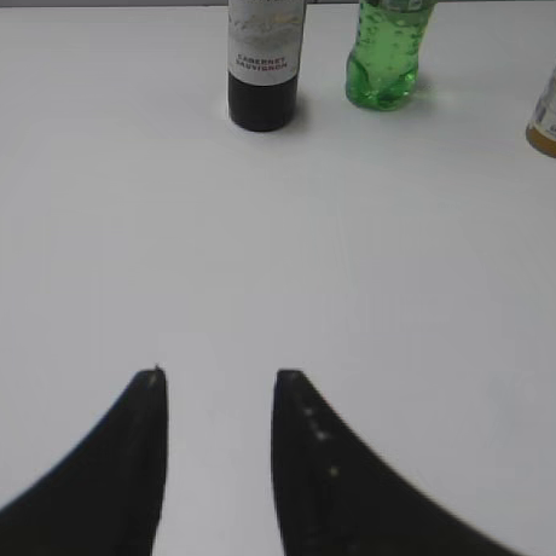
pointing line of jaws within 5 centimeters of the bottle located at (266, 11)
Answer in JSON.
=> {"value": false}
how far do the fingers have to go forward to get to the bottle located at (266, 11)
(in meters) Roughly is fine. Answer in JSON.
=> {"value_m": 0.41}
